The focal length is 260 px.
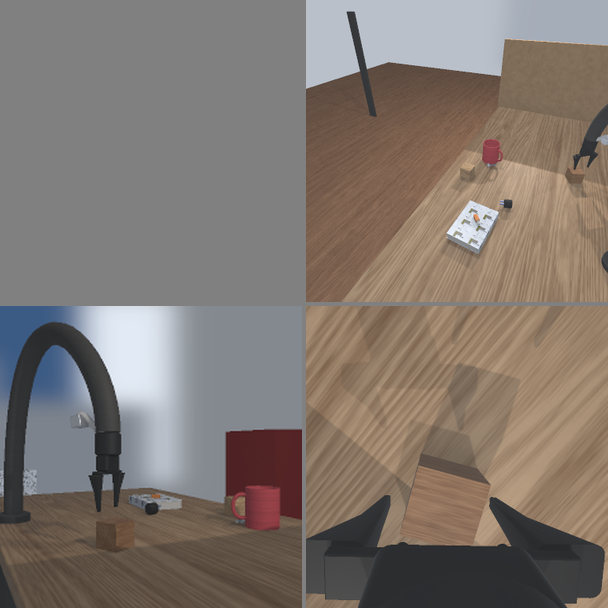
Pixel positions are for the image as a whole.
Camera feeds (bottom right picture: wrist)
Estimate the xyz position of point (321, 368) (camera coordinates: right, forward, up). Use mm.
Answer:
(-120, 214, 79)

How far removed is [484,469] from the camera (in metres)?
0.246

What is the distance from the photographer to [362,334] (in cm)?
21.3

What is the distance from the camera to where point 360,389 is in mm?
221

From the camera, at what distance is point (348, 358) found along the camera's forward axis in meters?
0.215

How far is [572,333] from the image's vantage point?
0.233 m

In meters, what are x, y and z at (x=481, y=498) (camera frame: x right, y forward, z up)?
(0.016, 0.194, -0.029)

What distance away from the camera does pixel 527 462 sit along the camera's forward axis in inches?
9.81

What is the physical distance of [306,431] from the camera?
0.222 meters

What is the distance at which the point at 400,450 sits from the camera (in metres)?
0.234

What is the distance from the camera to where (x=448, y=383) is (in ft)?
0.750

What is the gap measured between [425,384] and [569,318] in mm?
136

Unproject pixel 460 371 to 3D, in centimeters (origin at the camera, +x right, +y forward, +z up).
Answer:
(0.2, 22.8, 7.6)
